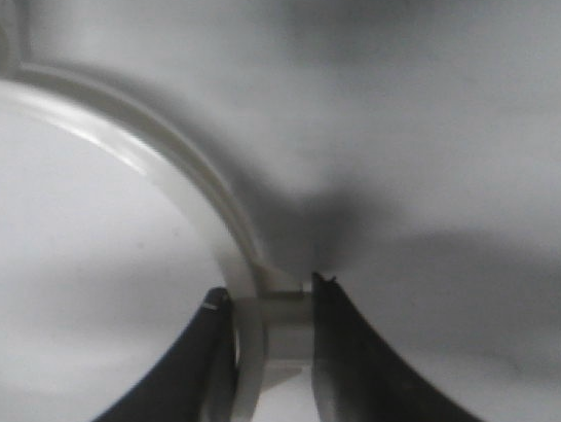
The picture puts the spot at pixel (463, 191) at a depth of 131 mm.
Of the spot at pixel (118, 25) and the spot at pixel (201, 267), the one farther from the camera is the spot at pixel (201, 267).
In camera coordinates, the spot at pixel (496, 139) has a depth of 126 mm.
